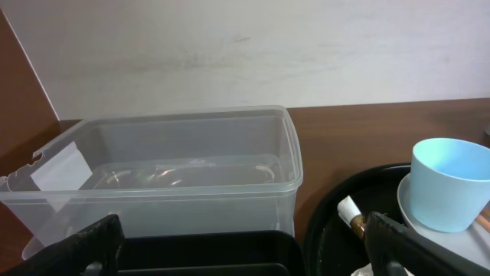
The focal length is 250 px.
the blue cup at [453, 203] side relative to gripper (left/right): Right.
side offset from the gripper to the plate at [468, 242]: Right by 23.9 centimeters.
required vertical TCP shift to the plate at [468, 242], wrist frame: Down by 14.3 centimeters.
camera-to-plate at [468, 242] distance: 26.3 centimeters.
